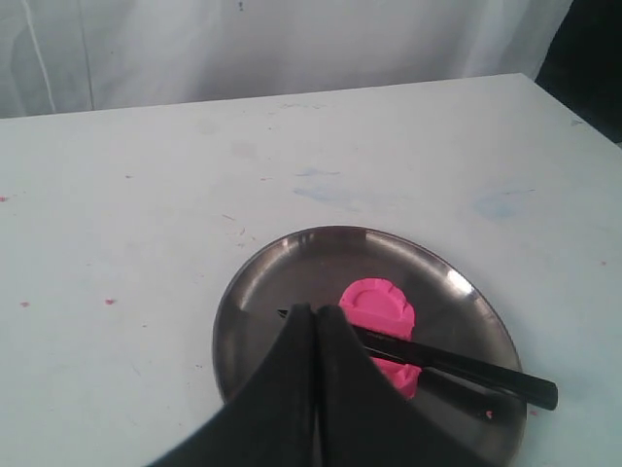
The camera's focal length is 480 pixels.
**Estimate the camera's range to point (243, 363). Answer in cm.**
about 38.0 cm

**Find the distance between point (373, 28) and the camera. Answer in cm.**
about 76.1 cm

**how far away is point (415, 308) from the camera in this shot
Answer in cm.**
about 44.3 cm

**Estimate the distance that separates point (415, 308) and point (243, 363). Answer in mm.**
about 166 mm

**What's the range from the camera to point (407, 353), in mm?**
about 383 mm

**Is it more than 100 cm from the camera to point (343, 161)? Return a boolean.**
false

